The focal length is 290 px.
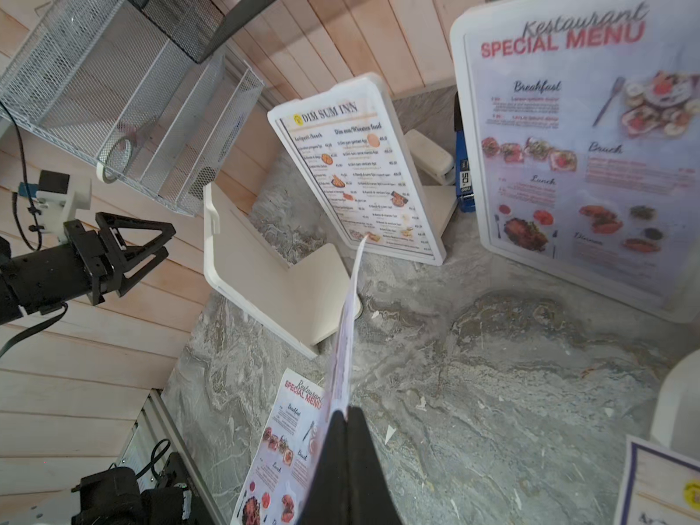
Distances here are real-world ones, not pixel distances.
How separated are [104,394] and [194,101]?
61.8cm

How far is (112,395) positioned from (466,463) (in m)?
0.747

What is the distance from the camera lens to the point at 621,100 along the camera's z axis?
166 mm

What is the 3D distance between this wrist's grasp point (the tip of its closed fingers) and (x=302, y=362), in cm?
38.0

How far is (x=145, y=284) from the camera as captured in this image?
653 millimetres

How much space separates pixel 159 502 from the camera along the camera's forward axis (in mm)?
411

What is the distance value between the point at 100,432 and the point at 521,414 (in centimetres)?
83.6

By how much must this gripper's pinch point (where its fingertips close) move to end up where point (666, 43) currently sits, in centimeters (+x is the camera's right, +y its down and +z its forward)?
(15.3, -14.8, 4.5)

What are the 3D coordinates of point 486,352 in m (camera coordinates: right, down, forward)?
(0.141, 0.087, 0.304)

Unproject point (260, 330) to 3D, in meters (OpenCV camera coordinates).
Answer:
(-0.167, 0.118, 0.551)

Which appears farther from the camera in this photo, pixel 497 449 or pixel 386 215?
pixel 386 215

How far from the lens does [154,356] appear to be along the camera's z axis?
694mm

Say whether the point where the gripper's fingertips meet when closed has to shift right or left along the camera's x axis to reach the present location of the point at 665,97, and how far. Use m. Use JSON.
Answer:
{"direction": "right", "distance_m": 0.165}

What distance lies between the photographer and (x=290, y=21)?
557 mm

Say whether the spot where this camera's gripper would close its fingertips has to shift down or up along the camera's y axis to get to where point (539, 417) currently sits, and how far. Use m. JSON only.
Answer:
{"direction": "down", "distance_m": 0.078}

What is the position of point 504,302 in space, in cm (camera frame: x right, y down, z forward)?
(16.4, 3.9, 31.2)

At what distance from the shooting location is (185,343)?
2.419 ft

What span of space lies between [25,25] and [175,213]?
1.167ft

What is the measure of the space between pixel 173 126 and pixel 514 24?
59.0 centimetres

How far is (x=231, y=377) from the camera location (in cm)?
55.3

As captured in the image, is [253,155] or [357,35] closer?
[357,35]

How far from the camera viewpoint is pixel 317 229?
1.831ft

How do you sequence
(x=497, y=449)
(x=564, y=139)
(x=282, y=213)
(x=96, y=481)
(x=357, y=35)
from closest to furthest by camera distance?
(x=564, y=139)
(x=497, y=449)
(x=96, y=481)
(x=357, y=35)
(x=282, y=213)

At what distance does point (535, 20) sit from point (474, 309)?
242 mm

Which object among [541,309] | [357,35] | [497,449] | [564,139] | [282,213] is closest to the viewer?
[564,139]

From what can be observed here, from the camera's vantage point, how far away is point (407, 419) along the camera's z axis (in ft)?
1.077

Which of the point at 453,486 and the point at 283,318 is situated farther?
the point at 283,318
